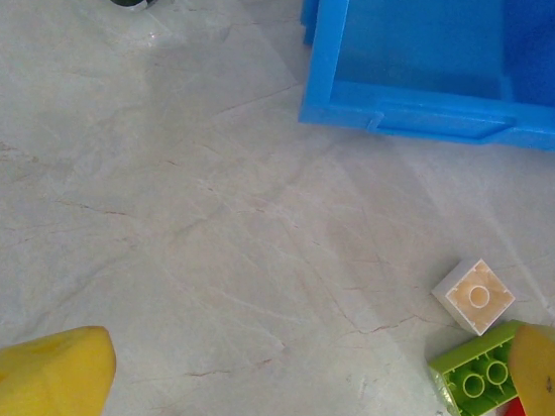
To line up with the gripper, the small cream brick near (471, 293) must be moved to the left in this image.
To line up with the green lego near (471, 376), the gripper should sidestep right.
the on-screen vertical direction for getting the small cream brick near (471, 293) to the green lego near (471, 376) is down
